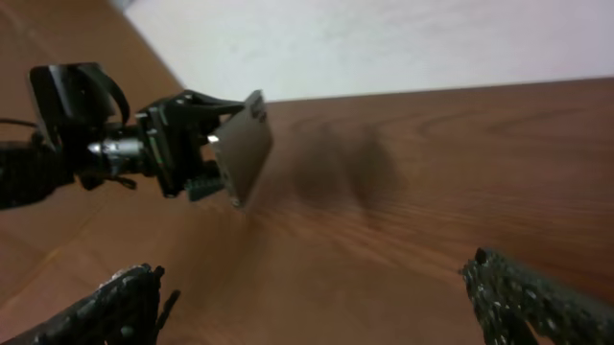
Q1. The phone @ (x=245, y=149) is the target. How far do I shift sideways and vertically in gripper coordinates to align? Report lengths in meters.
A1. left by 0.062 meters, then down by 0.041 meters

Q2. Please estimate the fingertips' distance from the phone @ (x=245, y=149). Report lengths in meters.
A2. 0.241 meters

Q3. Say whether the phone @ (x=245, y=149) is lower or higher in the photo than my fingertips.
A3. higher

